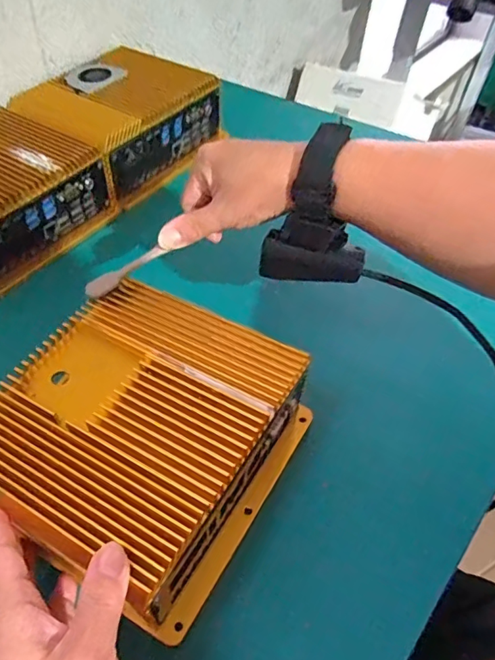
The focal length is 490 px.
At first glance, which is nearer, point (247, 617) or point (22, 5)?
point (247, 617)

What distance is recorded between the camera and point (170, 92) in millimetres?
573

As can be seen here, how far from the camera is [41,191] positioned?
45.0 cm

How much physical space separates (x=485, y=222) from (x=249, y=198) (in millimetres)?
145

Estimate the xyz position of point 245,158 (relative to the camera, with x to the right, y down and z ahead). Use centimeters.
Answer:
(-0.5, -11.3, 36.0)

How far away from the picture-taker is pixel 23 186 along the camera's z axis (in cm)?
44.7

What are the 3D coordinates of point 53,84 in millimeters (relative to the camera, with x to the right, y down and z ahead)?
(-222, -270, 581)

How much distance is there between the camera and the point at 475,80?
2.025 m

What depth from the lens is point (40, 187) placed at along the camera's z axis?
1.477ft

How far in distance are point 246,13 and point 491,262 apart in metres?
0.768

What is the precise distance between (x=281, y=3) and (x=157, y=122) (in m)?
0.526

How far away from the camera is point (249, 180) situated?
14.00 inches

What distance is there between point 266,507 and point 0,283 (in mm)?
314

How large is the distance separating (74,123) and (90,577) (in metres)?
0.458

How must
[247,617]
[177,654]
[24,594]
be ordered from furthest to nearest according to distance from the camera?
[247,617] → [177,654] → [24,594]

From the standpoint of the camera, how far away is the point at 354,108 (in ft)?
3.236

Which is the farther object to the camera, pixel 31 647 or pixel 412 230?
pixel 412 230

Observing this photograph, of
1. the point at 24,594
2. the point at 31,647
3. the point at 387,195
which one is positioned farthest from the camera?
the point at 387,195

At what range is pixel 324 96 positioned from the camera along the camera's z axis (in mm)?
1005

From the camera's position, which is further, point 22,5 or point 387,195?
point 22,5

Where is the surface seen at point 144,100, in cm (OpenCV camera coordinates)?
(-11.6, -24.0, 56.4)

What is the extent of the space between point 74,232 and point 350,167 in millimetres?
293

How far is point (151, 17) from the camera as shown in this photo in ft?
2.324
